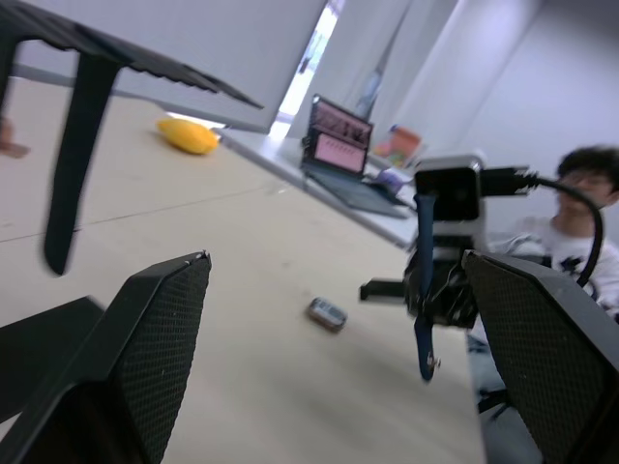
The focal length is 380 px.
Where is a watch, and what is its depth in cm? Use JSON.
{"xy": [328, 312], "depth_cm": 36.5}
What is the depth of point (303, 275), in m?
0.422
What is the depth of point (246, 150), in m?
0.804
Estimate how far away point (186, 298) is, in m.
0.085
